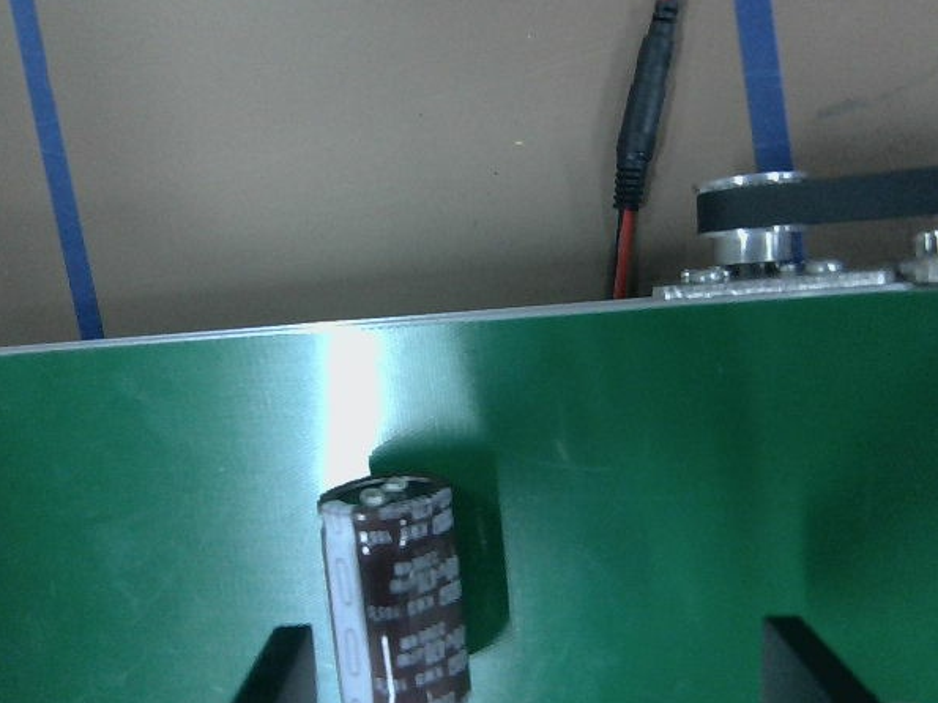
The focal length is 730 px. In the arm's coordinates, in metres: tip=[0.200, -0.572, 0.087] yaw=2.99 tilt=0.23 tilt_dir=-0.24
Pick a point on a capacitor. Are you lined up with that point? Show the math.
Capacitor: at (391, 569)
Going straight down, the gripper lands at: (546, 597)
Gap right in the picture ≈ -0.030 m
Gap up in the picture ≈ 0.015 m
Picture right, in the arm's axes = (cos(yaw), sin(yaw)) = (cos(2.99), sin(2.99)) = (-0.989, 0.151)
Picture up, in the arm's axes = (-sin(yaw), cos(yaw)) = (-0.151, -0.989)
Move = gap right × picture right + gap up × picture up = -0.030 × (-0.989, 0.151) + 0.015 × (-0.151, -0.989) = (0.027, -0.019) m
Goal = tip + move = (0.200, -0.572) + (0.027, -0.019) = (0.227, -0.591) m
Distance to move = √(0.027² + (-0.019)²) = 0.033 m
Lined up (within 0.02 m)? 0.033 ≥ 0.02, so no
